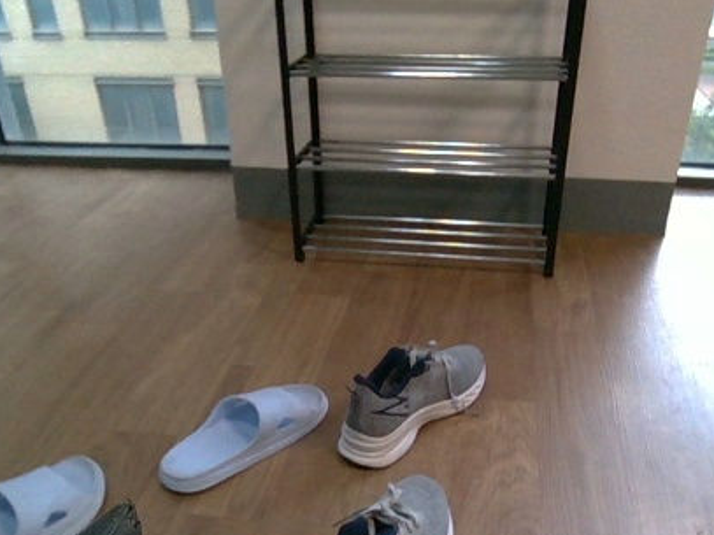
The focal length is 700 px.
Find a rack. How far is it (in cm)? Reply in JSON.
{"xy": [328, 232], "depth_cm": 153.4}
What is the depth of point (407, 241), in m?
1.49
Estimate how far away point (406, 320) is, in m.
1.21
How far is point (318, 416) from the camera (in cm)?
92.0
